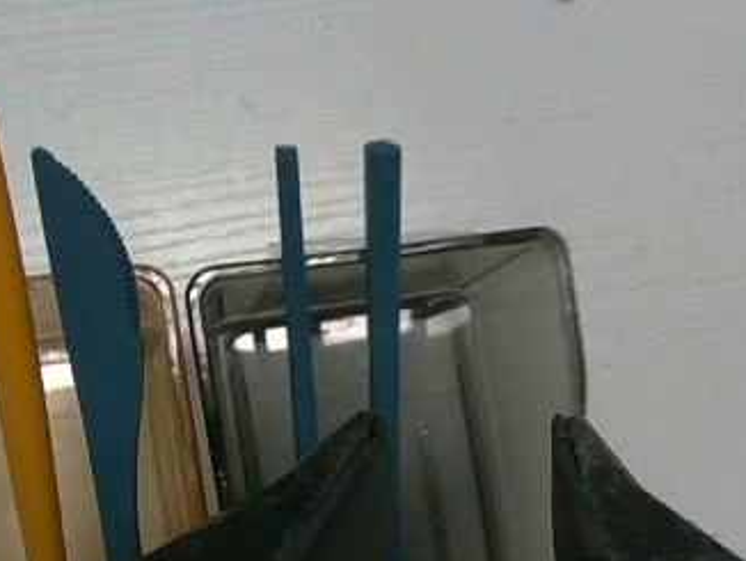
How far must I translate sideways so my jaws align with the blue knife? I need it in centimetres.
left by 7.3 centimeters
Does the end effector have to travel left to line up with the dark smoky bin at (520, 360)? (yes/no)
no
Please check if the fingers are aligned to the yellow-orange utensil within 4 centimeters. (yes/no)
no
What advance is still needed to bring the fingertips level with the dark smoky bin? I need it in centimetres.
about 7.7 centimeters
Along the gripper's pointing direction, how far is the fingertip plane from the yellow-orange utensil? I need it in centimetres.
about 2.1 centimeters
